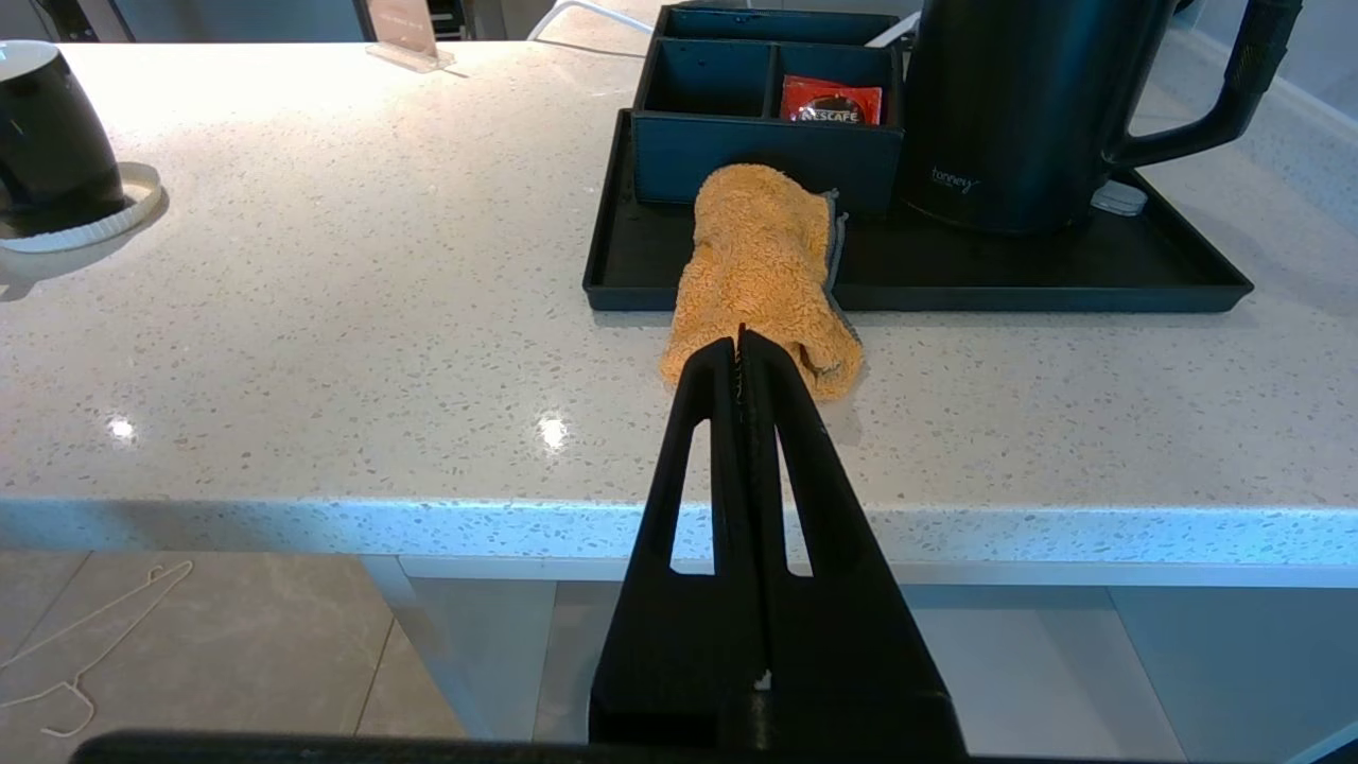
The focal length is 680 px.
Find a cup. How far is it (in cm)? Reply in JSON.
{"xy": [48, 132], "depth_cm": 39.5}
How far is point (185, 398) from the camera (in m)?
0.318
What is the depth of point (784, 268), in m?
0.291
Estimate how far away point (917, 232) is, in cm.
40.9
